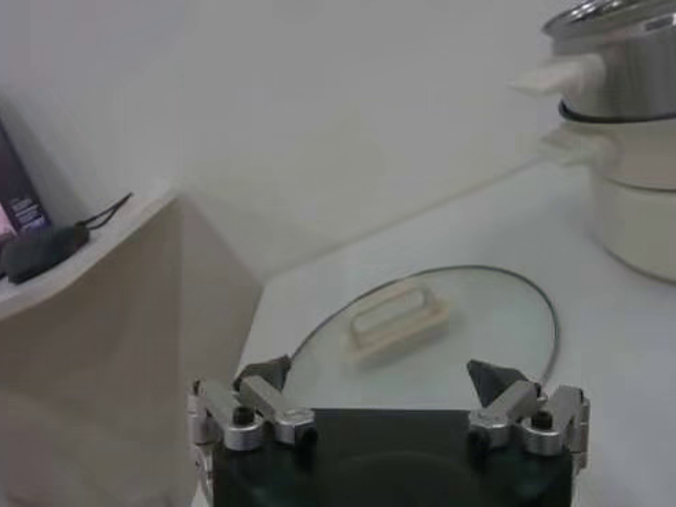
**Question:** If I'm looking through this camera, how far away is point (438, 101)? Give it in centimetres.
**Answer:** Estimated at 66.4 centimetres.

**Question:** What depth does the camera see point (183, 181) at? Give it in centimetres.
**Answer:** Its depth is about 71.9 centimetres.

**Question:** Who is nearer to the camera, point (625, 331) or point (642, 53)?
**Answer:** Point (642, 53) is nearer the lens.

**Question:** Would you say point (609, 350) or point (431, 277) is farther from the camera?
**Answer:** I think point (431, 277).

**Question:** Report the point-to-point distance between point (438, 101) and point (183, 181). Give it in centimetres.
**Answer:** It comes to 40.9 centimetres.

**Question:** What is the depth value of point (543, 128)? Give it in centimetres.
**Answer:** 67.6 centimetres, roughly.

